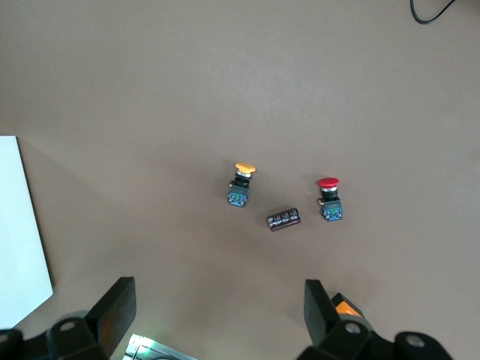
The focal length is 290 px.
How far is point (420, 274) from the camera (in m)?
0.592
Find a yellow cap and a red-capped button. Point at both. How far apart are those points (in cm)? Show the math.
Yellow cap: pixel (244, 168), depth ≈ 53.9 cm
Red-capped button: pixel (327, 183), depth ≈ 54.0 cm
Gap across the image ≈ 15.7 cm
Depth gap = 54.0 - 53.9 = 0.1 cm
Straight-line distance = √(gap across the image² + depth gap²) = √(15.7² + 0.1²) = 15.7 cm
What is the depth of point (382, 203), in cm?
56.8
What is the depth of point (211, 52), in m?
0.531
